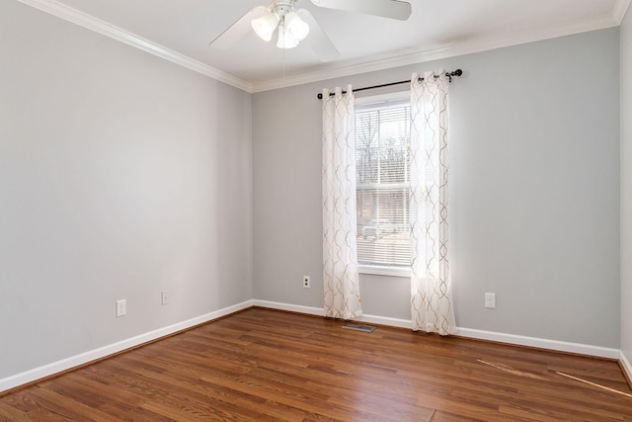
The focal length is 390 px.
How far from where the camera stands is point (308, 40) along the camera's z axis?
227 cm

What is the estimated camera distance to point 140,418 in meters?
2.11

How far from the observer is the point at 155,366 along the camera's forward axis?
111 inches

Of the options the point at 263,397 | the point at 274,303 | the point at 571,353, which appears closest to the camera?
the point at 263,397

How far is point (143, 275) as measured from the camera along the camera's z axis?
3.29m

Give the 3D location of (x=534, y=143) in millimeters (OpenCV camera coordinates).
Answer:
(1755, -539, 3111)

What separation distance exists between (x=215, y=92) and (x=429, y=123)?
7.19 ft

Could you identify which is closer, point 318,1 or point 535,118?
point 318,1

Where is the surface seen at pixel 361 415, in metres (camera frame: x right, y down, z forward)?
(0.25, 1.12, 2.13)

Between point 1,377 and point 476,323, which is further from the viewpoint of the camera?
point 476,323

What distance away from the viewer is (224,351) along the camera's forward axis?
312 centimetres

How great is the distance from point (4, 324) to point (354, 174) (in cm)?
292

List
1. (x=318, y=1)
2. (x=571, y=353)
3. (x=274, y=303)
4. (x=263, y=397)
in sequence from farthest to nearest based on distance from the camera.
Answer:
(x=274, y=303), (x=571, y=353), (x=263, y=397), (x=318, y=1)

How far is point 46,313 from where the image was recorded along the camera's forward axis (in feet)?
8.59

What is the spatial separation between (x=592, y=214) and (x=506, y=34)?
1.58 meters

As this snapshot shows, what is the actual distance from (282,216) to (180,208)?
1140 mm

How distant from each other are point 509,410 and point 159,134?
3.29 m

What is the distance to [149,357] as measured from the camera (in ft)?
9.82

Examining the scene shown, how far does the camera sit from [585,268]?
296cm

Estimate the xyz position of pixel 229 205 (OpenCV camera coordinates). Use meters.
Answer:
(-0.94, -0.06, 4.24)

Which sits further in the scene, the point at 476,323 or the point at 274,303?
the point at 274,303

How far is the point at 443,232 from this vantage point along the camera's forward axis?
11.1 feet

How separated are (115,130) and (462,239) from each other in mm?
3018
